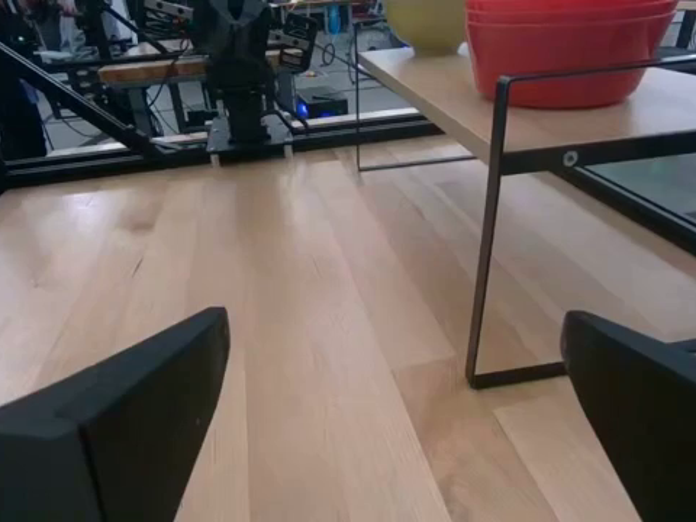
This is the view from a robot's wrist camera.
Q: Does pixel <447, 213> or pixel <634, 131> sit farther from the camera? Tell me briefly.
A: I think pixel <447, 213>.
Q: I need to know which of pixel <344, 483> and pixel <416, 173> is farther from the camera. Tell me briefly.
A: Probably pixel <416, 173>.
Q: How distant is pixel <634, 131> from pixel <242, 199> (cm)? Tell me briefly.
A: It comes to 45.0 cm.
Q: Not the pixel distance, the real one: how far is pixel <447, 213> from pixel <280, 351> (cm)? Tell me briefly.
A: Somewhere around 25.6 cm.
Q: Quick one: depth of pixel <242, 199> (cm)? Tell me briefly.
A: Pixel <242, 199> sits about 58.3 cm away.
